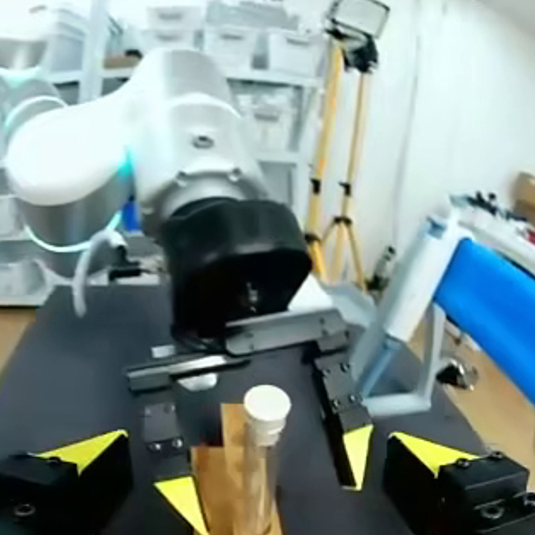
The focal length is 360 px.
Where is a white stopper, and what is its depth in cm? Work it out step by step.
Location: (266, 406)
Endpoints: (267, 385), (267, 445)
Span in the image = 445 − 385 = 60 px
True span ≈ 3.0 cm
Distance = focal length × true span / span in the image = 360 × 3.0 / 60 = 18.0 cm
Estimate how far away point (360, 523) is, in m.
0.316
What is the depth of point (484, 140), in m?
2.334
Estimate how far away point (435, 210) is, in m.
2.587
